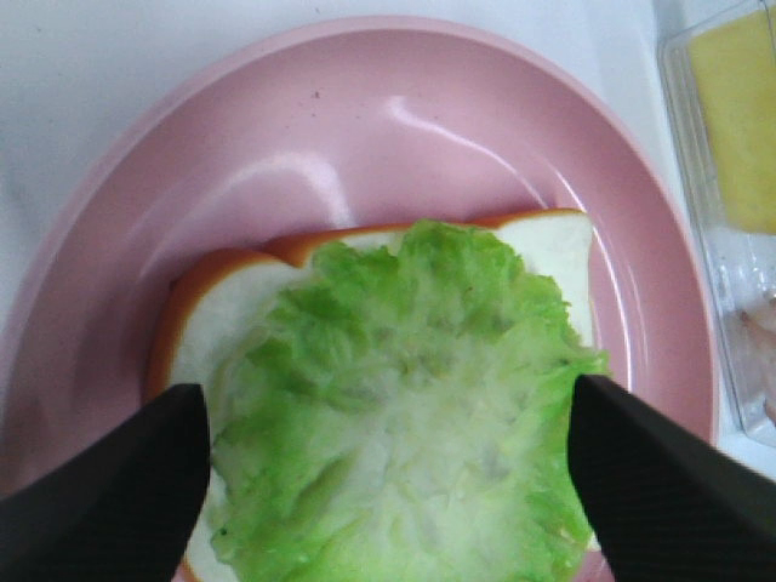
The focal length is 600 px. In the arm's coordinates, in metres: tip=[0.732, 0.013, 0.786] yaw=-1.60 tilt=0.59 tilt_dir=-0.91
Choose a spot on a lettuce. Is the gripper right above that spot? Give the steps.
Lettuce: pixel (400, 424)
Where the gripper would land: (330, 394)
Error right in the image ≈ 0.020 m
Error up in the image ≈ -0.009 m
Image right, in the arm's axes = (cos(yaw), sin(yaw)) = (cos(-1.60), sin(-1.60)) = (-0.029, -1.000)
Image up, in the arm's axes = (-sin(yaw), cos(yaw)) = (1.000, -0.029)
Move = error right × image right + error up × image up = 0.020 × (-0.029, -1.000) + (-0.009) × (1.000, -0.029) = (-0.010, -0.020) m
Target = tip + move = (0.732, 0.013) + (-0.010, -0.020) = (0.722, -0.007) m
Distance to move = √((-0.010)² + (-0.020)²) = 0.022 m
Lined up (within 0.02 m)? 0.022 ≥ 0.02, so no
